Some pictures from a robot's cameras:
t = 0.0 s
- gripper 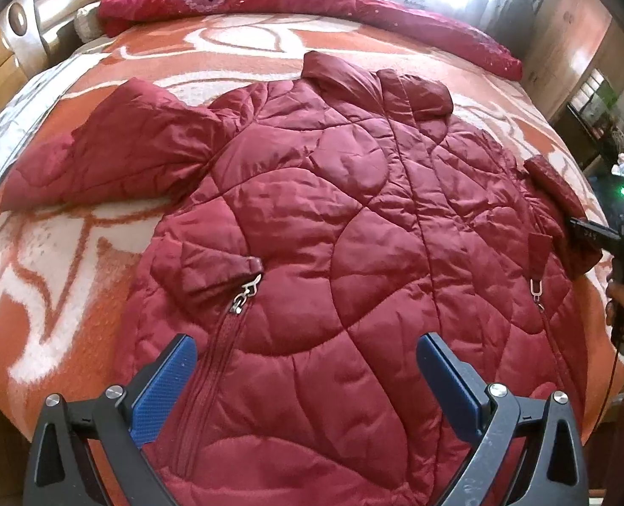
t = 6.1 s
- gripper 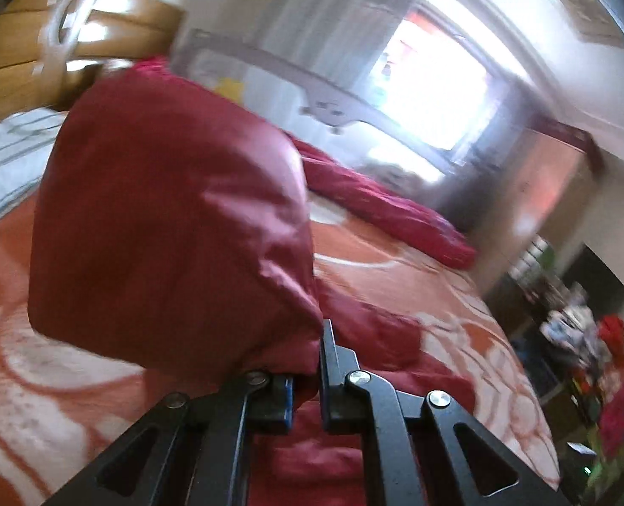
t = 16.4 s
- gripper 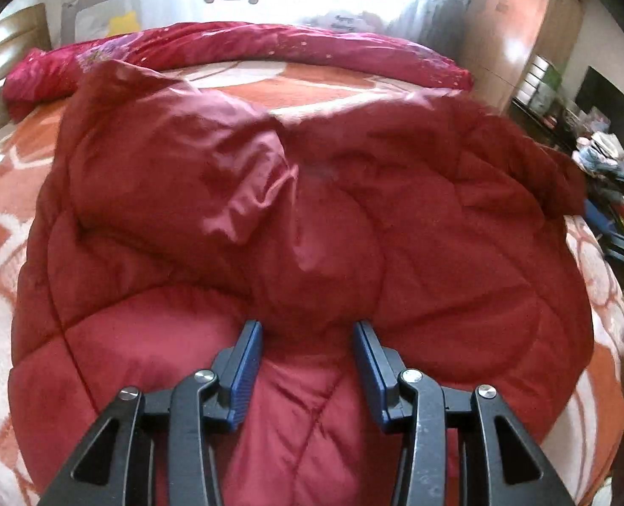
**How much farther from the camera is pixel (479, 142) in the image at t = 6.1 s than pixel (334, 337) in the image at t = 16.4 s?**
70.0 in

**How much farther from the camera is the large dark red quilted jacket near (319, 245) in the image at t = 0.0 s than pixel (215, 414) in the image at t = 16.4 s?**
4.1 in

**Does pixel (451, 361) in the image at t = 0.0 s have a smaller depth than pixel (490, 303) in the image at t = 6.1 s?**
yes

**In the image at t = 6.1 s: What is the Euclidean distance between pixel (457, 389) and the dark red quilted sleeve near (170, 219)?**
20.3 in

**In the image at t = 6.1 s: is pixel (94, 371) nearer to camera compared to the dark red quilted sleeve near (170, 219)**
no

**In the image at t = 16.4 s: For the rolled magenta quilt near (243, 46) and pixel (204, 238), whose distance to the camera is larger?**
the rolled magenta quilt near (243, 46)

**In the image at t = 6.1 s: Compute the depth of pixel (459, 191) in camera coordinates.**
80.4 in

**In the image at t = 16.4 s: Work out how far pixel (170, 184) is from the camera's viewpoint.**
4.2 in

